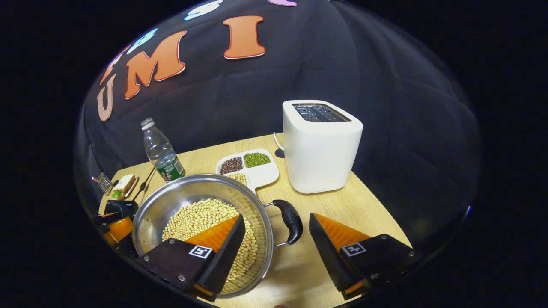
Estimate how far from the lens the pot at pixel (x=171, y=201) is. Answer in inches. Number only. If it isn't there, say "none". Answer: 8.8
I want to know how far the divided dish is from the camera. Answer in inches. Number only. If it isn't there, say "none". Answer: 13.6
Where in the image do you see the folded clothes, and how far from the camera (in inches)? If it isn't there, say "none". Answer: none
